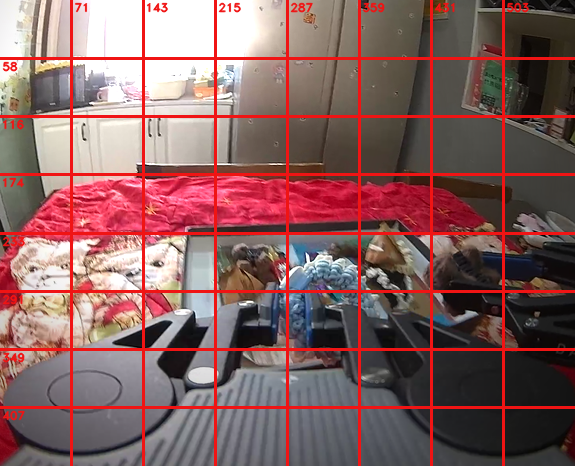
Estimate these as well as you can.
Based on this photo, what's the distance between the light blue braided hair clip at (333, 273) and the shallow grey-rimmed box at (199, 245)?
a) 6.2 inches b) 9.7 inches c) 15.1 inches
b
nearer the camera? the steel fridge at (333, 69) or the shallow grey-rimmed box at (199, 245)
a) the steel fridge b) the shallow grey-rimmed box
b
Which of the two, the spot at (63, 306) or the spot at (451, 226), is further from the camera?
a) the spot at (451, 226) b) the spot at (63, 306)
a
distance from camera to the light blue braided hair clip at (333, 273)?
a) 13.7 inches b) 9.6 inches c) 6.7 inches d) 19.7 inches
c
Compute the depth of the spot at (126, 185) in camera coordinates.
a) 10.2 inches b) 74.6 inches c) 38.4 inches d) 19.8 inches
d
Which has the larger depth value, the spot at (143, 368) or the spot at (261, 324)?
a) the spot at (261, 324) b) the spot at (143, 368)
a
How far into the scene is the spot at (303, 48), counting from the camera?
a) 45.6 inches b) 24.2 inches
a
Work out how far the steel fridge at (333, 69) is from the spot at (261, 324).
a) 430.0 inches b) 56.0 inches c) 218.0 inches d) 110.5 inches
b
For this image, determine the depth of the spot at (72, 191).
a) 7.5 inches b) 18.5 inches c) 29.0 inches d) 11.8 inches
b
